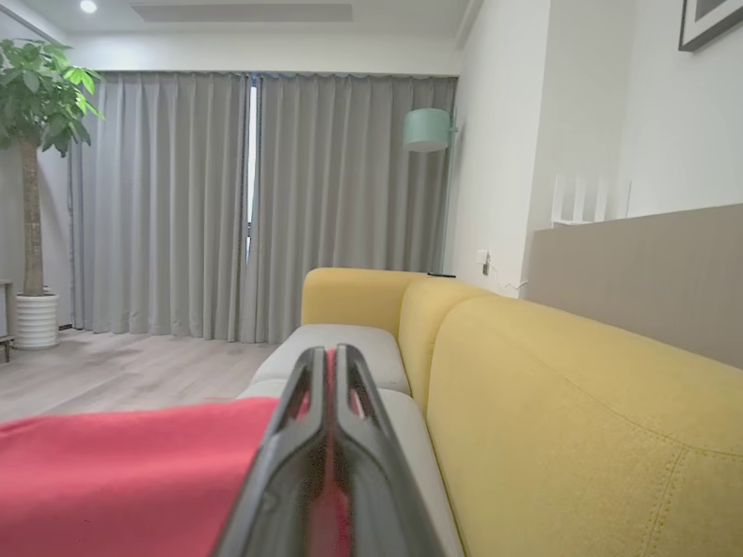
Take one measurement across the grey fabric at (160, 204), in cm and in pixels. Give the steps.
Real size ≈ 140.3 cm
Opposite edges: (72, 201), (244, 207)
Apparent size = sqrt((244 - 72)^2 + (207 - 201)^2) = 172 px
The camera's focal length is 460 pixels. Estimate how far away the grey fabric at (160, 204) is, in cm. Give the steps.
Distance = focal length * real size / apparent size = 460 * 140.3 / 172 = 375.2 cm
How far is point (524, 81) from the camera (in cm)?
167.7
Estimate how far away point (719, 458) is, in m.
0.340
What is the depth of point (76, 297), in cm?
376.7
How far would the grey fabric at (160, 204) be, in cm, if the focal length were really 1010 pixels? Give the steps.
Distance = focal length * real size / apparent size = 1010 * 140.3 / 172 = 823.9 cm
